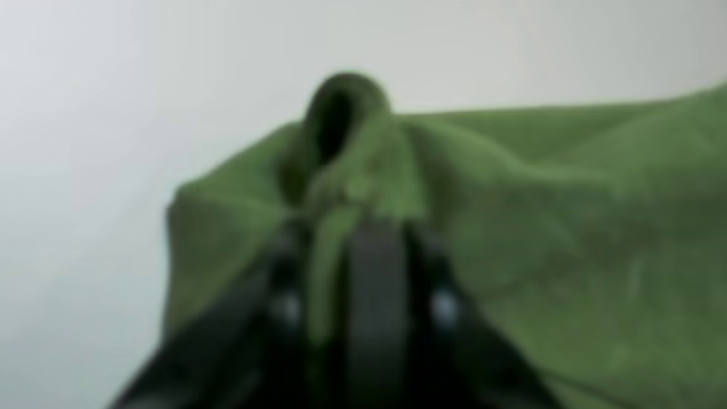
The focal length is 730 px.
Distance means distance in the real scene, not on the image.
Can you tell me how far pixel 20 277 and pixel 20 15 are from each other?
0.040 meters

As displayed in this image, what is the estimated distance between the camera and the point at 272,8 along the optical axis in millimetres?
138

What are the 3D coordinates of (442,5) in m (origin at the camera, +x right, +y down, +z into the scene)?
(0.016, -0.040, 0.159)

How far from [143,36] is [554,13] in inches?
3.82

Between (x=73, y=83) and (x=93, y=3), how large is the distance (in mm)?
14

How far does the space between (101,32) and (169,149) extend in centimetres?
2.1

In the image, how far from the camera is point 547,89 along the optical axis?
0.556 feet

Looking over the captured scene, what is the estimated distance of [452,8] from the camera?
16.1 centimetres

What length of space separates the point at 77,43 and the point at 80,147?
0.055 ft

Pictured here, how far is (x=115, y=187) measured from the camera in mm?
117

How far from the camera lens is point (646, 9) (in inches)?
7.61

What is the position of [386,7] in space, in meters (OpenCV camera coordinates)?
(0.004, -0.038, 0.151)

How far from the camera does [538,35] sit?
0.172m

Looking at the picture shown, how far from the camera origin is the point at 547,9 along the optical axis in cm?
17.5

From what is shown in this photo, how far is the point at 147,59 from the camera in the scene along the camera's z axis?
0.124 meters

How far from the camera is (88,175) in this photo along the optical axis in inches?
4.53

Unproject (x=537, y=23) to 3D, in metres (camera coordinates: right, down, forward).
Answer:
(0.039, -0.040, 0.172)

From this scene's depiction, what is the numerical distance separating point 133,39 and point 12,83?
2.1 centimetres
